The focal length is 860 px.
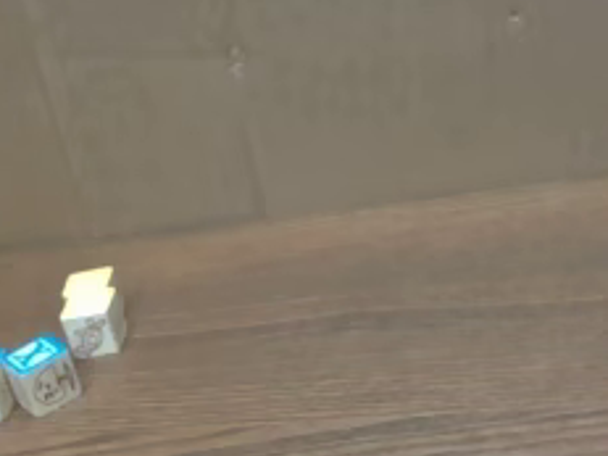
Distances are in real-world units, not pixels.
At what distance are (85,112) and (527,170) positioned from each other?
329 millimetres

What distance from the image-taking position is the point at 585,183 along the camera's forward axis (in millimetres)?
602

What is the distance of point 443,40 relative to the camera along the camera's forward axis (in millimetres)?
584

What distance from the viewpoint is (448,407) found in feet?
1.331

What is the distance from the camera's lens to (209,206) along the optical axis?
0.664m

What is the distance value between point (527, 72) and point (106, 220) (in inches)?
13.34

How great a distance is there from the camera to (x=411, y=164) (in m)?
0.624

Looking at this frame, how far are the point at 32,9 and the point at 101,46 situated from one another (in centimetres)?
5.6

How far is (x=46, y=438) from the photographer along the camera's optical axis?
44.5 cm

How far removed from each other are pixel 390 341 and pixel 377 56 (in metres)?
0.219

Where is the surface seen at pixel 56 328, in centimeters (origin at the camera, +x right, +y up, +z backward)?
(-16.5, -6.7, -55.8)

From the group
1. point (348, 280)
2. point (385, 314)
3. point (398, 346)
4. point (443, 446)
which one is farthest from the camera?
point (348, 280)

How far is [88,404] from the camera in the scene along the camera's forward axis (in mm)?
467

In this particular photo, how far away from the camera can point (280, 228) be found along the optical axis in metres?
0.636

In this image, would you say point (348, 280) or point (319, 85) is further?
point (319, 85)

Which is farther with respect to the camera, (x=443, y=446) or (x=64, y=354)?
(x=64, y=354)

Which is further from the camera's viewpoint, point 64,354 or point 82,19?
point 82,19

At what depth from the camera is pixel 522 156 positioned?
610mm

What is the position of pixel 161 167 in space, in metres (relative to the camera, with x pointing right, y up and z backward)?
(-0.110, 0.046, -0.656)

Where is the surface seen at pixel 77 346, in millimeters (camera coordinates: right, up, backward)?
(-138, -72, -511)

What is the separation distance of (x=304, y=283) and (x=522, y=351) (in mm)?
160

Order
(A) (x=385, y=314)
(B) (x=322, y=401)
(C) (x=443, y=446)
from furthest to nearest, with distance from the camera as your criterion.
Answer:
(A) (x=385, y=314)
(B) (x=322, y=401)
(C) (x=443, y=446)

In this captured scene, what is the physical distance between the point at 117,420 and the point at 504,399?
200 millimetres
